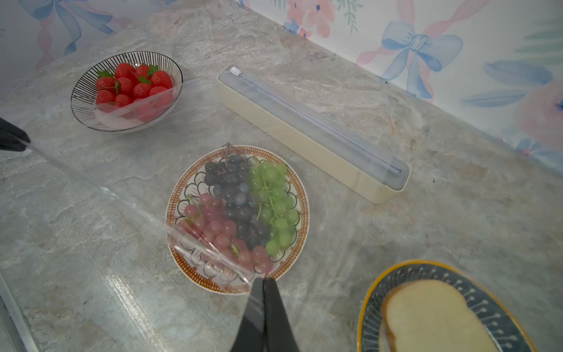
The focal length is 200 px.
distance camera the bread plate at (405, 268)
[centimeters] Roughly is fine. The depth is 26 cm.
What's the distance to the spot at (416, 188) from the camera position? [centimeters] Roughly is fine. It's 35 cm away.
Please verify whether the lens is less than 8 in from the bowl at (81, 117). No.
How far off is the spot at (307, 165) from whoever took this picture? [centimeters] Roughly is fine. About 36 cm.
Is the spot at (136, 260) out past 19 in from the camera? No.
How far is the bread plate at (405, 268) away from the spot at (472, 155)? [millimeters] Straight line: 290 mm.
